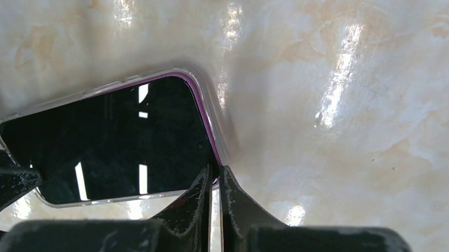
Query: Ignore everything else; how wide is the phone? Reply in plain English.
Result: Approximately 3.0 inches.
